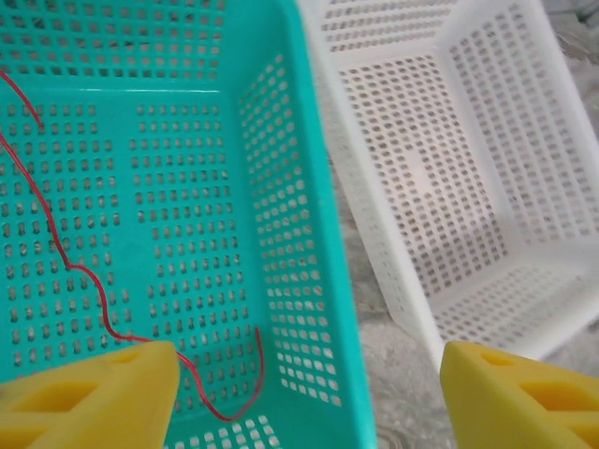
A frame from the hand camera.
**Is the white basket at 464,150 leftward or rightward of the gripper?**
Right.

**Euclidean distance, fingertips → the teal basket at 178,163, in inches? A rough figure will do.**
About 10 inches.

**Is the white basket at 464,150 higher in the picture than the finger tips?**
Yes.

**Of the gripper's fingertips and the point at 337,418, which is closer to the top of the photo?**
The gripper's fingertips.

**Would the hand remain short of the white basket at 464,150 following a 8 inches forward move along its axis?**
Yes.

